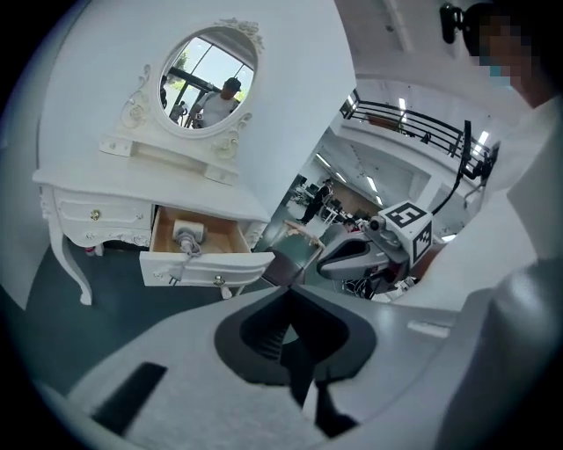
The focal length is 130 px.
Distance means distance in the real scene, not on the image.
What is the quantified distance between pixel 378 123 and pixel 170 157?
4085 mm

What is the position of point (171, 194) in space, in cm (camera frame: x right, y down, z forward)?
(-39.4, -10.4, 38.1)

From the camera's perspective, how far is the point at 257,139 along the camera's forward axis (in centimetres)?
77.0

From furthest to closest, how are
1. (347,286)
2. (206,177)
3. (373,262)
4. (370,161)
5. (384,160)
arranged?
1. (370,161)
2. (384,160)
3. (347,286)
4. (206,177)
5. (373,262)

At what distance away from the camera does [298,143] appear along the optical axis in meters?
0.95

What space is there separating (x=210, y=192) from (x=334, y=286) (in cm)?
220.3

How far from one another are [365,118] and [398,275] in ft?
13.55

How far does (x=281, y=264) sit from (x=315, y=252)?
1.035 feet

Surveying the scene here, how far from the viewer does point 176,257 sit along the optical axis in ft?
0.86

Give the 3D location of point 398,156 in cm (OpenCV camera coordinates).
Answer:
(223.1, -130.9, 193.2)

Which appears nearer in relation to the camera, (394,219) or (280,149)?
(394,219)

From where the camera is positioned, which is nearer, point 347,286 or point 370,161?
point 347,286

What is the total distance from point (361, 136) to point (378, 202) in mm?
3348

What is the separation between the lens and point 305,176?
15.728ft

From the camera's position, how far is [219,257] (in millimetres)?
347

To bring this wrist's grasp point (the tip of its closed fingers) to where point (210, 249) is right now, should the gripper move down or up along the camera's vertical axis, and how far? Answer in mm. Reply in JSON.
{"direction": "down", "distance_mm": 44}

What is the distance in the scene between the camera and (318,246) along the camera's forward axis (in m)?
1.07

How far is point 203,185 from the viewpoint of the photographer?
0.56 m

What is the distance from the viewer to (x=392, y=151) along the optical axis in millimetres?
2001

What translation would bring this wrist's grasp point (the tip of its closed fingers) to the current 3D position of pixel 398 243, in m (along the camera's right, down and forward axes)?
(0.166, -0.023, 0.055)

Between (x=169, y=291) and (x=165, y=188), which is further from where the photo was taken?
(x=169, y=291)

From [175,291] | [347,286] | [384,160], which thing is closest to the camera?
[175,291]

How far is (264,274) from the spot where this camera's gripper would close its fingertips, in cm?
75.6

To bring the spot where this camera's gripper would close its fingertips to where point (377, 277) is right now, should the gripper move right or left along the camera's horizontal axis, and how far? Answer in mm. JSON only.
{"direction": "right", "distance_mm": 149}

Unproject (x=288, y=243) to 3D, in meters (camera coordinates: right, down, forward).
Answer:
(0.036, 0.169, 1.116)

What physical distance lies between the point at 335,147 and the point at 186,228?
474.5cm

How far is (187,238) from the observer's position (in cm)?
32.7
